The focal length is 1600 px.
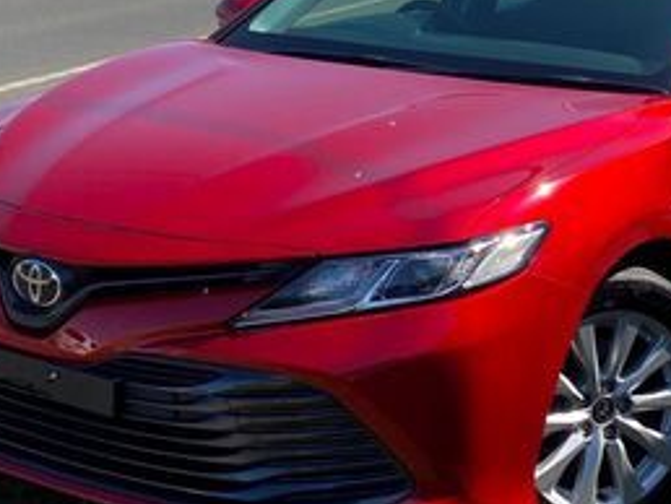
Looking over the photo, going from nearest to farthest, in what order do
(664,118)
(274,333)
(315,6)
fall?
(274,333)
(664,118)
(315,6)

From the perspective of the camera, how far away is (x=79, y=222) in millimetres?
3520

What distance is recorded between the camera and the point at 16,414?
12.0 feet

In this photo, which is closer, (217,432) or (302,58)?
(217,432)

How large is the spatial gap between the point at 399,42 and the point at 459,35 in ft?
0.57

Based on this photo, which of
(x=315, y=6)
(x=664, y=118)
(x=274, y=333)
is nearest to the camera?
(x=274, y=333)

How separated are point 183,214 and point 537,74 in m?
1.23

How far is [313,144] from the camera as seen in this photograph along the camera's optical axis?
3728 mm

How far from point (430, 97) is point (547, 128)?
38cm

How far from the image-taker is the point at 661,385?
3.93 meters

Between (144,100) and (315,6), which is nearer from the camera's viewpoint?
(144,100)

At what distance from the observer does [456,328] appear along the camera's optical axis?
333 cm

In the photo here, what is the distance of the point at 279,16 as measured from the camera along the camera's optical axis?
4.96 meters

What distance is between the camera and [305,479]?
3397 millimetres

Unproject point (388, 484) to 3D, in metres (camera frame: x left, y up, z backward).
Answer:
(-0.11, -0.49, -3.39)

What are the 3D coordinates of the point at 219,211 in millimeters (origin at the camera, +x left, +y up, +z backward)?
(246, 87, -3447)

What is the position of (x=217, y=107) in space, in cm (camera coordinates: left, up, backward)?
(30, 37, -406)

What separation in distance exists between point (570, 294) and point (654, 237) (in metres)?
0.35

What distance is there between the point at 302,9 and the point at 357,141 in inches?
53.0

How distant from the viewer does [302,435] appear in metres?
3.36

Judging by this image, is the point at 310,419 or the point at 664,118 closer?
the point at 310,419

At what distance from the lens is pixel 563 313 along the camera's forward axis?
351cm

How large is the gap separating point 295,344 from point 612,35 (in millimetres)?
1572
